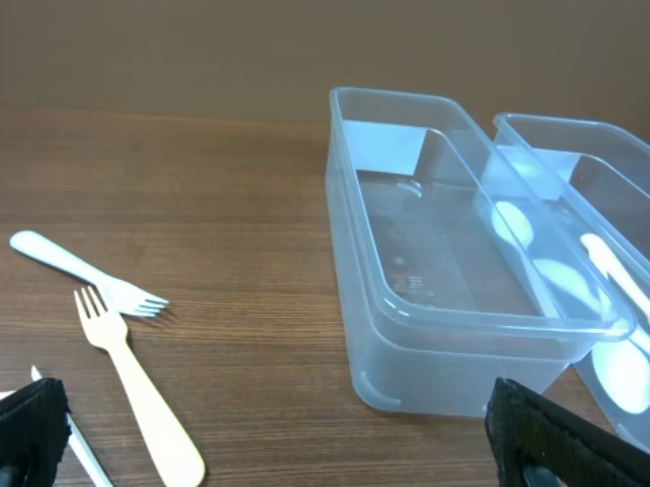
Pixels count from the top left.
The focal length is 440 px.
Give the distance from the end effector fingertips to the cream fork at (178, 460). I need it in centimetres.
17.1cm
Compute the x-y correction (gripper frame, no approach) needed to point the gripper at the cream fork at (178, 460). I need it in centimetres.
5.4cm to the left, 13.5cm down
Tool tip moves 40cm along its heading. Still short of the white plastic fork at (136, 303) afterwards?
No
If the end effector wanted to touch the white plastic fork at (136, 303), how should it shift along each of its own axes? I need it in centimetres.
10.4cm to the left, 10.7cm down, 19.7cm forward
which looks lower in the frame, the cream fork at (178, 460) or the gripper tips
The cream fork at (178, 460)
